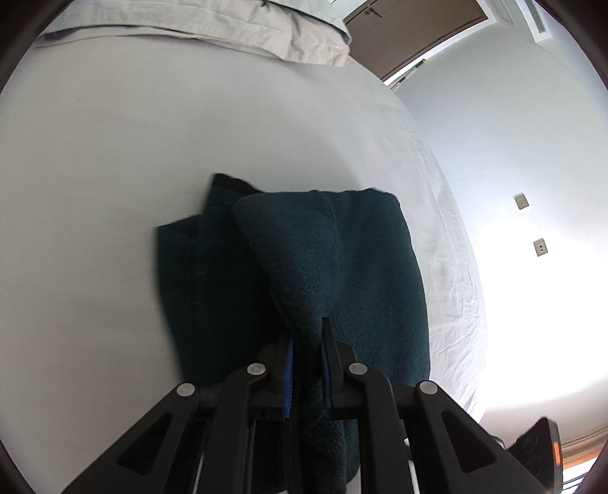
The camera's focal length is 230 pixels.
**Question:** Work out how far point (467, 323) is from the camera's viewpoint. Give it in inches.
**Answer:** 19 in.

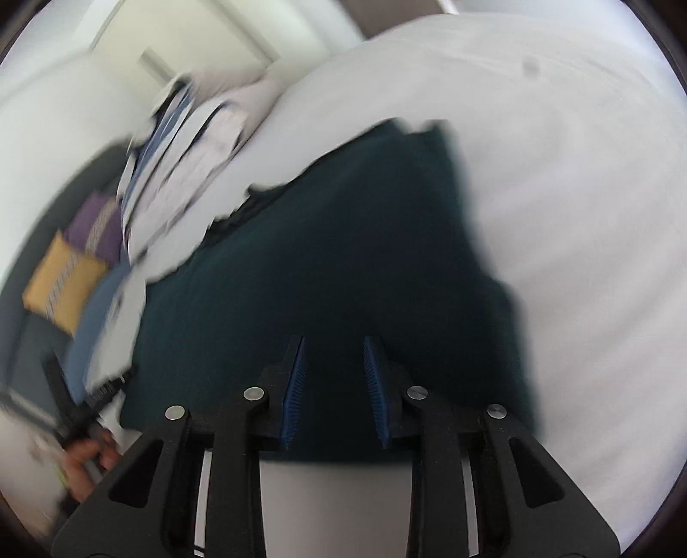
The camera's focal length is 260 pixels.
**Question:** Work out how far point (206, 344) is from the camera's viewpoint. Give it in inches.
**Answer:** 8 in.

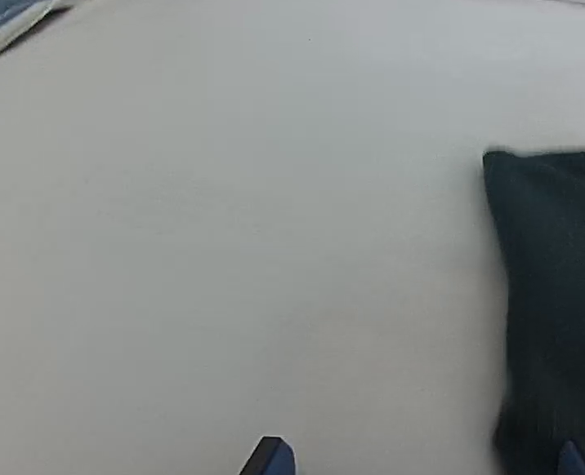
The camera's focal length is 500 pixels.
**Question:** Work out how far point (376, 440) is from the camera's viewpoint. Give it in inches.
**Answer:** 5 in.

